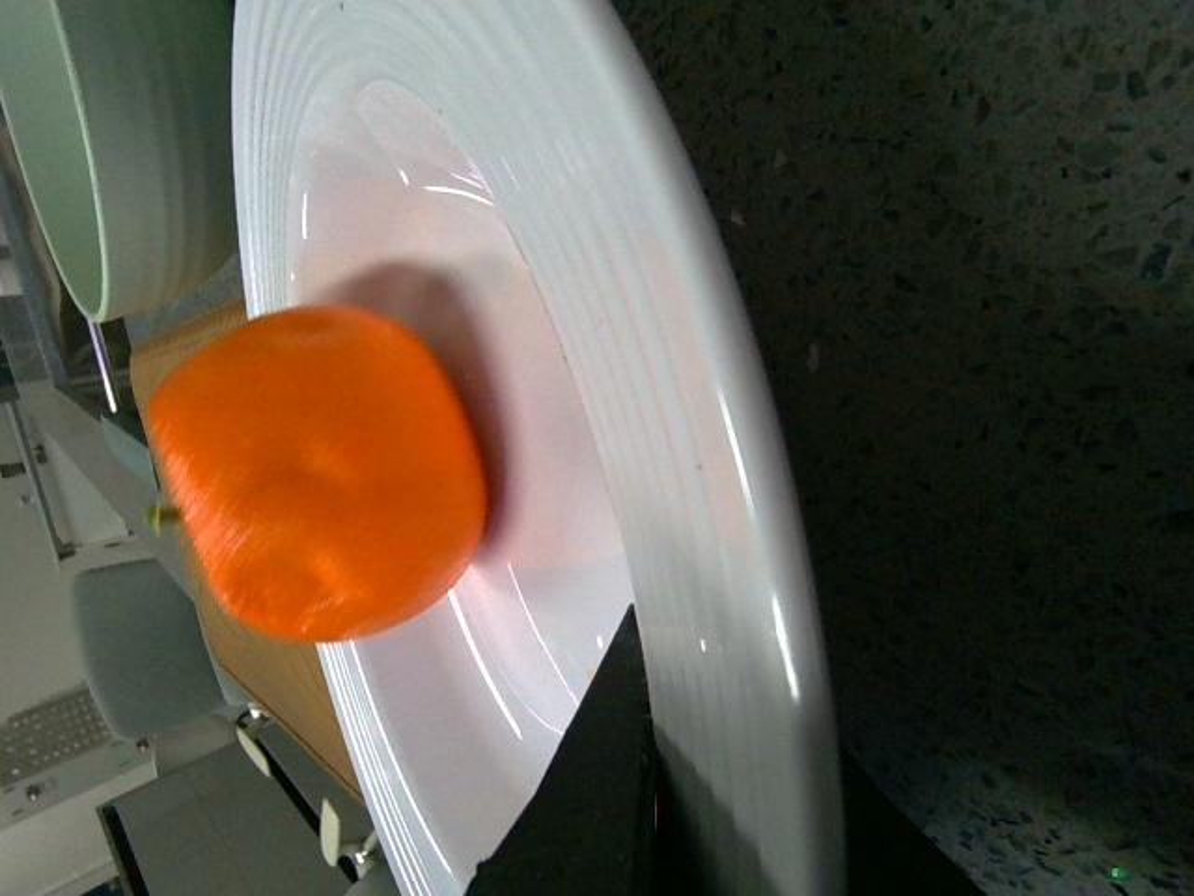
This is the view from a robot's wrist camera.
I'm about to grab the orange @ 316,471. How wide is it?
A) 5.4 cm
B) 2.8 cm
A) 5.4 cm
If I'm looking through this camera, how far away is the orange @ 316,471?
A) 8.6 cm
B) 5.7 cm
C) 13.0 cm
C) 13.0 cm
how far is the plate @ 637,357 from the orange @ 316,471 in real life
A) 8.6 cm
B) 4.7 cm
A) 8.6 cm
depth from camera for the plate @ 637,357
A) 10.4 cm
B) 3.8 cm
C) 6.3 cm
C) 6.3 cm
